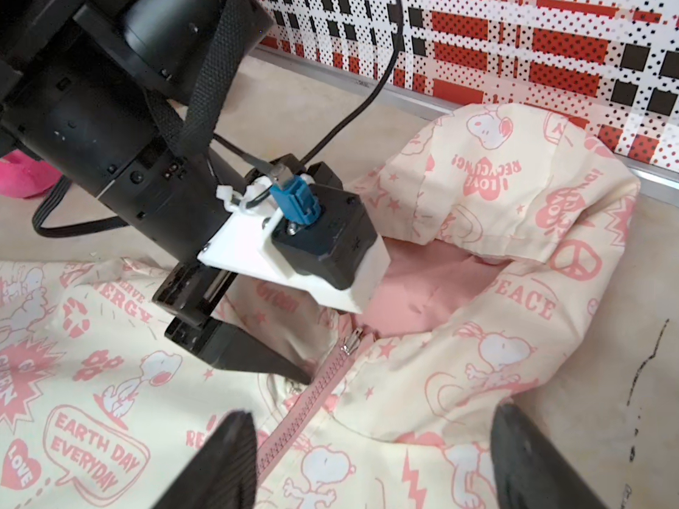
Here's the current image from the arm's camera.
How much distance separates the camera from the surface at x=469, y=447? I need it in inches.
about 8.7 inches
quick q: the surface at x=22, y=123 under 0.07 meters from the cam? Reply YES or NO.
NO
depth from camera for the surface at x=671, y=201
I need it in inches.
about 12.6 inches
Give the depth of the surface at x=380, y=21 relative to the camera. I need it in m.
about 0.479 meters
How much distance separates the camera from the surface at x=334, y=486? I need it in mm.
about 239 millimeters
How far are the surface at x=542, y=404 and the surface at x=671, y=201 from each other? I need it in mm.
about 211 millimeters
